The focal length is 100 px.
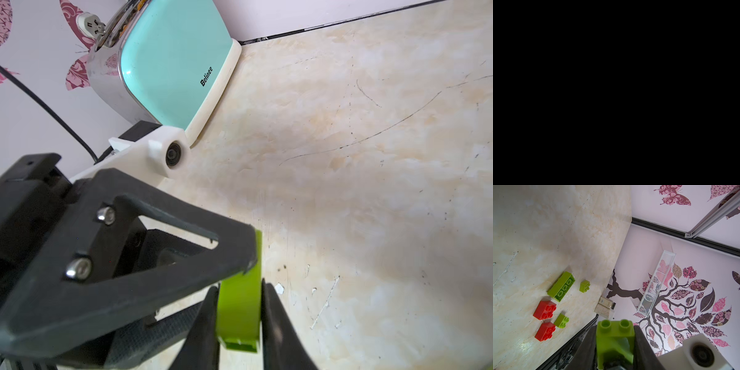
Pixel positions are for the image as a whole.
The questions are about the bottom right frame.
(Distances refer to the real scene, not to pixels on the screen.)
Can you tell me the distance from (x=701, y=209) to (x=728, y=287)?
555mm

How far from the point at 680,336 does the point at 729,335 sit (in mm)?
314

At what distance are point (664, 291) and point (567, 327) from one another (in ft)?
2.186

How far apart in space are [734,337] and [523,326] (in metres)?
1.146

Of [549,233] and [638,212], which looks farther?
[638,212]

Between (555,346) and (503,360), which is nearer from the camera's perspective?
(503,360)

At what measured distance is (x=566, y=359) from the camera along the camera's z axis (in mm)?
443

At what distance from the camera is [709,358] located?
4.46 inches

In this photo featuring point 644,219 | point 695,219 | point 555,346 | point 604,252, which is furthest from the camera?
point 644,219

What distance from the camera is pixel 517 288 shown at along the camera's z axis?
16.5 cm

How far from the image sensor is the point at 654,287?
78.3cm

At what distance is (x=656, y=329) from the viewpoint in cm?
78.0

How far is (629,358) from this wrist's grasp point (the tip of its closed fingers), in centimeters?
2.3

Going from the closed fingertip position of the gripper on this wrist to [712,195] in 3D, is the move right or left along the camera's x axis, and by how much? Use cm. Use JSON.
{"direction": "right", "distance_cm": 41.6}

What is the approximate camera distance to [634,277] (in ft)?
2.617

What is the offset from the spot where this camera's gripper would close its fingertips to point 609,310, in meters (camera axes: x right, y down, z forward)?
(-0.044, 0.150, 0.568)

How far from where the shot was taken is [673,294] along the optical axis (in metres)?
0.771

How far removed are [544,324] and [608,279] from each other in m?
0.481

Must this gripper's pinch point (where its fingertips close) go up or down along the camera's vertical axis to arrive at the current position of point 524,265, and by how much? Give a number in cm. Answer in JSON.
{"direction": "up", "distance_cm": 6.5}

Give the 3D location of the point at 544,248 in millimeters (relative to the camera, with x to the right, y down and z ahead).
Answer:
(-132, -49, 182)

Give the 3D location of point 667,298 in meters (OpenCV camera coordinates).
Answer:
(0.372, 0.143, 0.774)

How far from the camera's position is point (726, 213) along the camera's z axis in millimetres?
463

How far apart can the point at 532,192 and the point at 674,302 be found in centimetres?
87.5

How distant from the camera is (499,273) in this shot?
13.4cm

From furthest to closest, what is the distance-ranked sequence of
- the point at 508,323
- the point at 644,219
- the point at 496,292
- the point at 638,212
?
1. the point at 644,219
2. the point at 638,212
3. the point at 508,323
4. the point at 496,292

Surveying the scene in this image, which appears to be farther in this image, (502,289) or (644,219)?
(644,219)

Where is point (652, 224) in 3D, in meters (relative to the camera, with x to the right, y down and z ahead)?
(0.268, -0.371, 0.763)
